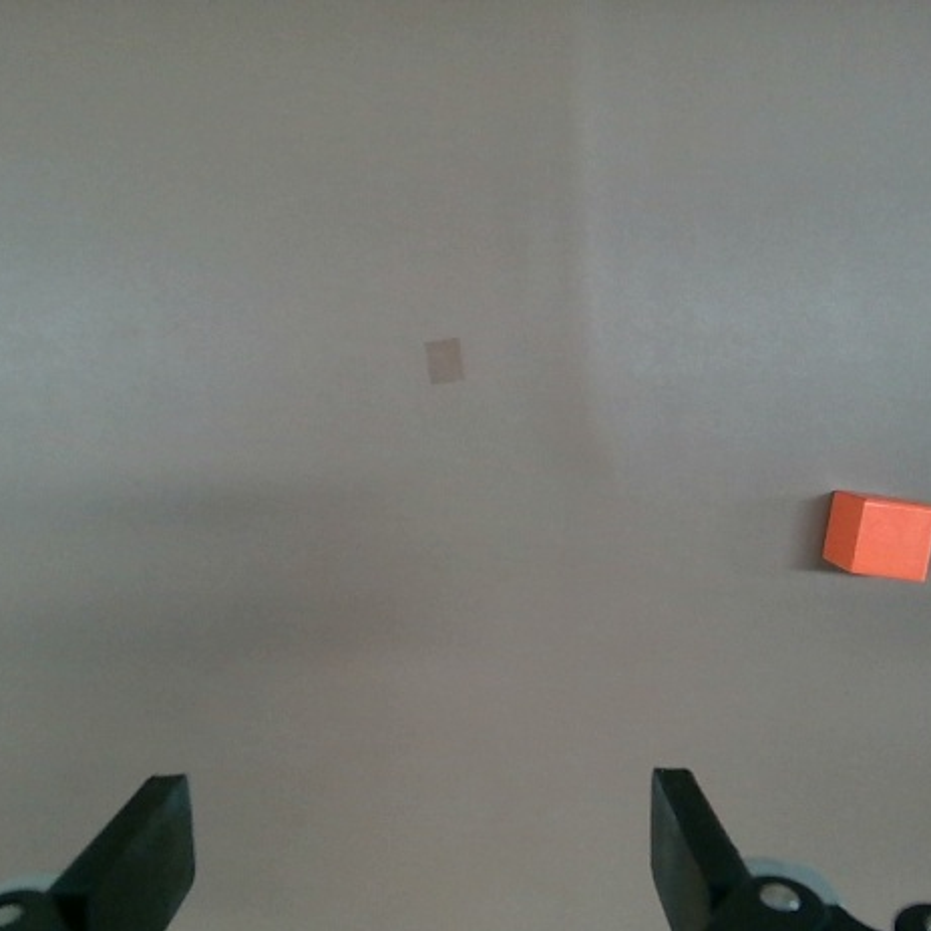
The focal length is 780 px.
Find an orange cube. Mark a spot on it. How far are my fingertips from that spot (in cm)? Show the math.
Where the fingertips would meet: pixel (426, 786), depth ≈ 16.4 cm
Orange cube: pixel (877, 533), depth ≈ 49.6 cm
Forward = object depth - fingertip depth = 49.6 - 16.4 = 33.2 cm
Right of the fingertips ≈ 26.8 cm
Down from the fingertips ≈ -3.5 cm
Total distance = √(forward² + right² + down²) = √(33.2² + 26.8² + (-3.5)²) = 42.8 cm
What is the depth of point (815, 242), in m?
0.51
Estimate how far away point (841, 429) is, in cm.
53.0
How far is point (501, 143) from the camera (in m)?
0.51
